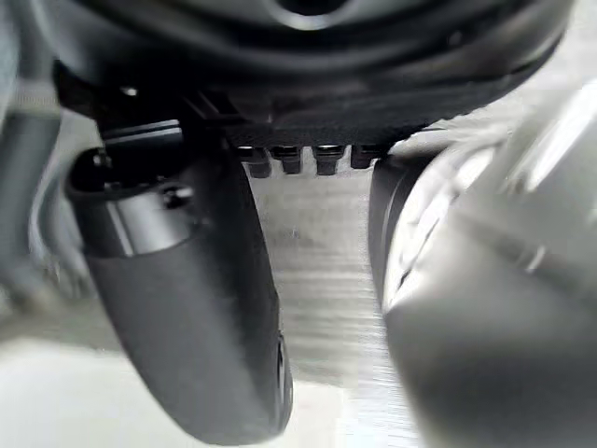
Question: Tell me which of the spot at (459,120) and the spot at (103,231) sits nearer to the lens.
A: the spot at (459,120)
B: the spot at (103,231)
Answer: B

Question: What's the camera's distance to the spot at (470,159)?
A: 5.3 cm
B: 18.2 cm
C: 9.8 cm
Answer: B

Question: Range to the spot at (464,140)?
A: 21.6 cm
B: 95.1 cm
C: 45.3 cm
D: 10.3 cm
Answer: A

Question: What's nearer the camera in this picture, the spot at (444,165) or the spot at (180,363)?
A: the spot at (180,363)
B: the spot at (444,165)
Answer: A

